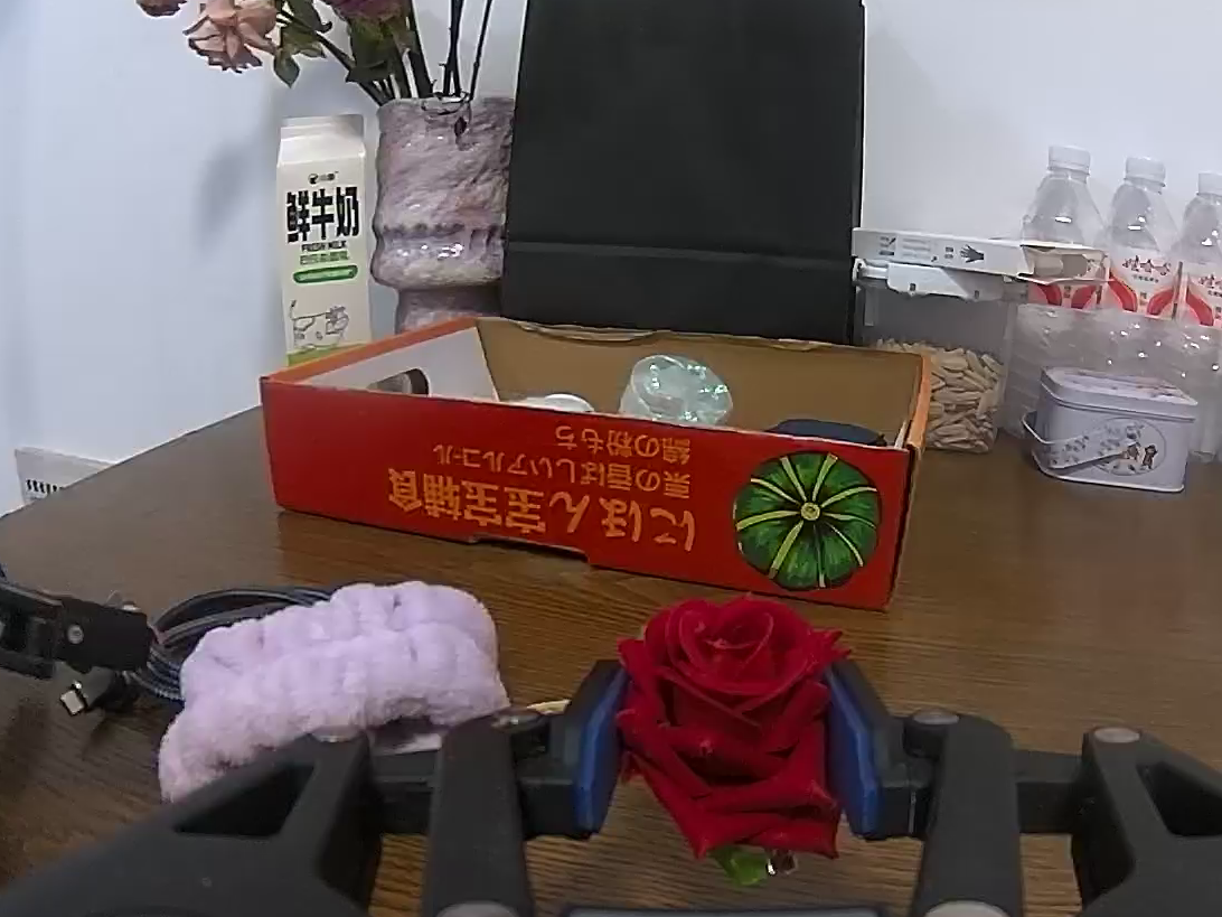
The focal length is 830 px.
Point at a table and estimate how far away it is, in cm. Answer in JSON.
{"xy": [1169, 683], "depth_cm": 28.2}
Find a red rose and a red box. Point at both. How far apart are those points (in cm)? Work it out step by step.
Red rose: at (733, 712), depth: about 11.6 cm
Red box: at (588, 488), depth: about 34.7 cm
Offset across the image: about 6.7 cm
Depth offset = 34.7 - 11.6 = 23.1 cm
Distance = sqrt(offset across the image^2 + depth offset^2) = sqrt(6.7^2 + 23.1^2) = 24.1 cm
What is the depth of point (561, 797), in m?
0.090
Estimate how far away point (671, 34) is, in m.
0.510
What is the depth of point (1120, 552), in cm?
40.1
